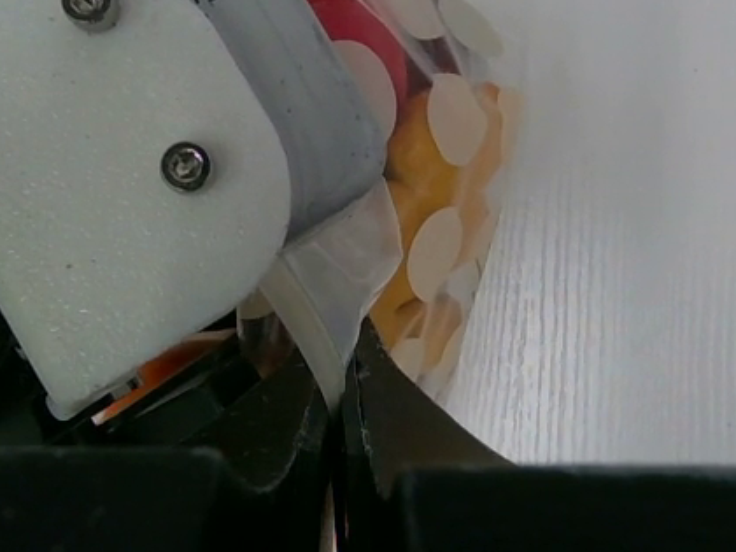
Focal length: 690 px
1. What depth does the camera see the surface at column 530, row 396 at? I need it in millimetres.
292 millimetres
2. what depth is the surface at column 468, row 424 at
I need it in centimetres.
29.3 centimetres
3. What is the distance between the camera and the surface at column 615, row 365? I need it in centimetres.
28.9 centimetres
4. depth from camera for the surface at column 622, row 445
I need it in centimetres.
29.1 centimetres
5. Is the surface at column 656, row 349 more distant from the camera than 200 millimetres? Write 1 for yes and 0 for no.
1
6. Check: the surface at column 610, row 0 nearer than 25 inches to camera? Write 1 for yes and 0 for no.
1
